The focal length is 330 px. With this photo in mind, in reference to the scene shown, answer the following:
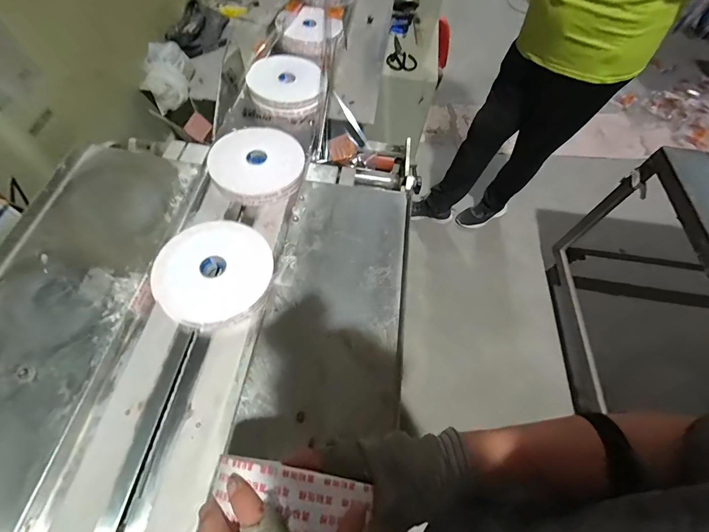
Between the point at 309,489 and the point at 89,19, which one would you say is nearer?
the point at 309,489

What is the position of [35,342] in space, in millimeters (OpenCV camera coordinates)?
(-447, 107, 469)

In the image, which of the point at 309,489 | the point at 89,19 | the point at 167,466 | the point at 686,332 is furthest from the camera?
the point at 686,332

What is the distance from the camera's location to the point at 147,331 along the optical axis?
1.673 ft

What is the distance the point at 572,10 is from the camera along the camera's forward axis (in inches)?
34.03

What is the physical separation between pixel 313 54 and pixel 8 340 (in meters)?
0.879

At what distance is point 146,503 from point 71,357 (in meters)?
0.219

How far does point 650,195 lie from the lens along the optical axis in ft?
5.352

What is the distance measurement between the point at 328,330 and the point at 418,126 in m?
1.007

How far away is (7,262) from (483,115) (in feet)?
4.583

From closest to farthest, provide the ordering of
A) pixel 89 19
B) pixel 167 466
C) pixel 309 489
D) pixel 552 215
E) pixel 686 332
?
pixel 309 489 < pixel 167 466 < pixel 89 19 < pixel 686 332 < pixel 552 215

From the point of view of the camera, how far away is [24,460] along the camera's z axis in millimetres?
424

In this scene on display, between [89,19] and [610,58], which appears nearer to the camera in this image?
[89,19]

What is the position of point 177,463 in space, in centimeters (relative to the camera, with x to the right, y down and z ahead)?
(-22.8, 25.5, 43.1)

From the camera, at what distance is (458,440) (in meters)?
0.300

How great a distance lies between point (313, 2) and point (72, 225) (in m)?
0.918

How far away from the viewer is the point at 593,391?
124.0 centimetres

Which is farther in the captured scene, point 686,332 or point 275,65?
point 686,332

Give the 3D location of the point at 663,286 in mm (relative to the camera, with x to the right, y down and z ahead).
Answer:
(1330, 87, 1445)

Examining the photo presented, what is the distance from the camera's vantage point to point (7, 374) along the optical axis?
44.4 cm

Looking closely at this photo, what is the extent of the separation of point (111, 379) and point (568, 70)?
130.8 centimetres

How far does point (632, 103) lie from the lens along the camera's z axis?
2.162 metres

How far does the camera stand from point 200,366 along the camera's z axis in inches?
19.46
